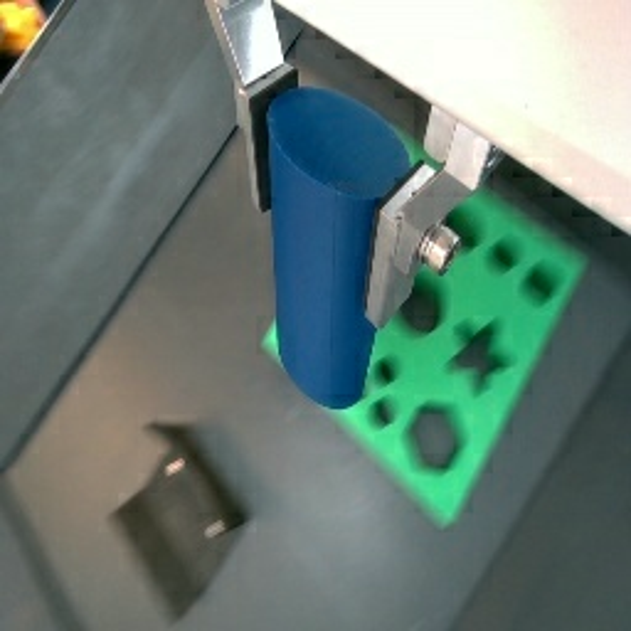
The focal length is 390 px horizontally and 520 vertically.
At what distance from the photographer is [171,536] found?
448 millimetres

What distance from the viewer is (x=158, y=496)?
0.46 metres

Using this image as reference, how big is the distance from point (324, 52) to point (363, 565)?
49.1cm

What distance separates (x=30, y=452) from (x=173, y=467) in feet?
0.74

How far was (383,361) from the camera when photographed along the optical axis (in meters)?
0.40

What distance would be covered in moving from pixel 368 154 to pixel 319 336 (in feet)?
0.19

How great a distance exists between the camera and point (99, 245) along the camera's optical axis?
1.654 feet

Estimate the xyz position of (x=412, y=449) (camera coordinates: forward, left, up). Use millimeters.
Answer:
(414, -113, -109)

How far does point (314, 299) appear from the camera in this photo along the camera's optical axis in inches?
5.78

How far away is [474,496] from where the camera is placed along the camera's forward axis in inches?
15.54

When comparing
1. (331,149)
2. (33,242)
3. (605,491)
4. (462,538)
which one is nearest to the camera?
(331,149)

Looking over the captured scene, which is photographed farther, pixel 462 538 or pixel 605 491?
pixel 462 538

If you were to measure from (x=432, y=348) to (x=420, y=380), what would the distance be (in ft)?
0.09

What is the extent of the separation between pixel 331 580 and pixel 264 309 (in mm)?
244

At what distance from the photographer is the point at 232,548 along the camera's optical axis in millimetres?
438

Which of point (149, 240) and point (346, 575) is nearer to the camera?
point (346, 575)

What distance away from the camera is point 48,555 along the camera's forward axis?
0.49 meters

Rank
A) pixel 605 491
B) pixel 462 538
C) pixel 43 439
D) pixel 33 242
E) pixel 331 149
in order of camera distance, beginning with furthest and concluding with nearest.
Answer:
pixel 43 439
pixel 33 242
pixel 462 538
pixel 605 491
pixel 331 149

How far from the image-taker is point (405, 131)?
0.48 m

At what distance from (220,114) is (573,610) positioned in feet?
1.83

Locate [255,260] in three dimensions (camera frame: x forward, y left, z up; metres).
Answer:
(0.498, 0.069, 0.054)

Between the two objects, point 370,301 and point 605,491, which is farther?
point 605,491

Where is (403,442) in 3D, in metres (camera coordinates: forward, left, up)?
(0.373, -0.092, -0.093)
